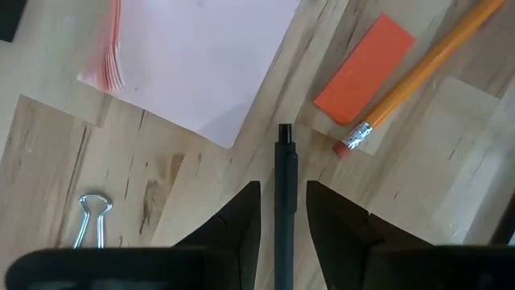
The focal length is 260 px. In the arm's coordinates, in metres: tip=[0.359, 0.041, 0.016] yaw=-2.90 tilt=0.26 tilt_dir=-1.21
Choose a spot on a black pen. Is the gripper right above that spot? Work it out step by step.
Black pen: at (283, 172)
Where the gripper would land: (285, 178)
Offset right in the image ≈ 0.000 m
Offset up in the image ≈ 0.003 m
Image right, in the arm's axes = (cos(yaw), sin(yaw)) = (cos(-2.90), sin(-2.90)) = (-0.971, -0.239)
Image up, in the arm's axes = (-sin(yaw), cos(yaw)) = (0.239, -0.971)
Move = offset right × image right + offset up × image up = 0.000 × (-0.971, -0.239) + 0.003 × (0.239, -0.971) = (0.001, -0.003) m
Goal = tip + move = (0.359, 0.041) + (0.001, -0.003) = (0.360, 0.038) m
Distance to move = √(0.001² + (-0.003)²) = 0.003 m
Lined up (within 0.02 m)? 0.003 < 0.02, so yes
